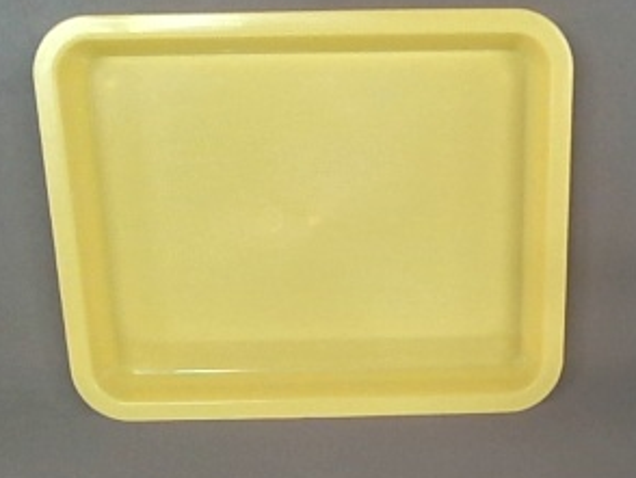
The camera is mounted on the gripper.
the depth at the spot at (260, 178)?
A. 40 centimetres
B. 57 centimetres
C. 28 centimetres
B

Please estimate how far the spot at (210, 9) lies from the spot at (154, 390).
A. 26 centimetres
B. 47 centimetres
A

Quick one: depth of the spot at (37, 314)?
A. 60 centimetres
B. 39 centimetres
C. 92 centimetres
A

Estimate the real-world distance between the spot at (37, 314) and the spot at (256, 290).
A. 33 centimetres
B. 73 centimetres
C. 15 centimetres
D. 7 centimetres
C

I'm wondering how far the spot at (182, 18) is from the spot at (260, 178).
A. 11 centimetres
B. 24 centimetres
A

